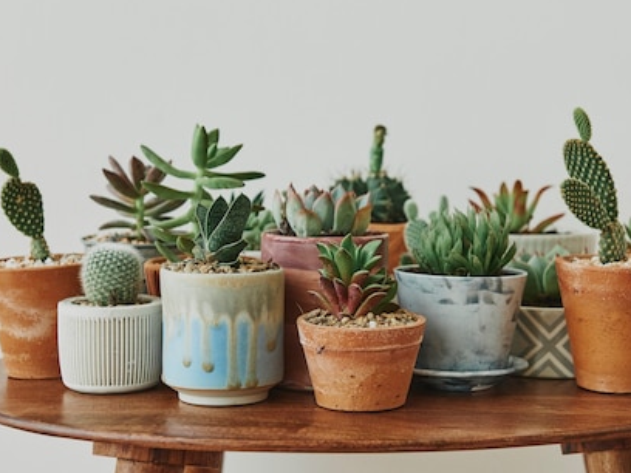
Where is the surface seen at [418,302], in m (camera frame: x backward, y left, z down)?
(-1.14, -0.11, 0.07)

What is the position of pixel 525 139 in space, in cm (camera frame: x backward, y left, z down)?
(-187, -37, -17)

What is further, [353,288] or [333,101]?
[333,101]

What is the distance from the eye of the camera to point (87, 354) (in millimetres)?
1135

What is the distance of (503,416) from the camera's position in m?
1.04

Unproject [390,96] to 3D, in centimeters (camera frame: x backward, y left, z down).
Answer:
(-189, -13, -25)

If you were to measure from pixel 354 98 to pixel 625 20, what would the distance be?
19.1 inches

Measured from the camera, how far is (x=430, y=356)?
115cm

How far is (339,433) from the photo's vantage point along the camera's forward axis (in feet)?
3.20

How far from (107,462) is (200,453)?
96 centimetres

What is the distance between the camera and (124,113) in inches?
76.2

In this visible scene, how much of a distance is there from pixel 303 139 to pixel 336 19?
220mm

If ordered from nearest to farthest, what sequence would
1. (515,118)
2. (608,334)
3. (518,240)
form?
(608,334) < (518,240) < (515,118)

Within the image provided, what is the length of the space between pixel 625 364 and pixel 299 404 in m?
0.35

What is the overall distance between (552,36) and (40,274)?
3.39 ft

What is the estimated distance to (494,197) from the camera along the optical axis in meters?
1.43

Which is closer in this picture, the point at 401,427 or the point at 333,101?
the point at 401,427

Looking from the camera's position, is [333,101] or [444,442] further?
[333,101]

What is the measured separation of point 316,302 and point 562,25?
0.93 metres

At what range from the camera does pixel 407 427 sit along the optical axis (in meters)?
1.00

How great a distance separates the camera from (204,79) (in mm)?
1921

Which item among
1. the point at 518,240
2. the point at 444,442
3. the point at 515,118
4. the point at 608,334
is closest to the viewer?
the point at 444,442

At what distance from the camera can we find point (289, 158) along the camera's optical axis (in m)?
1.91
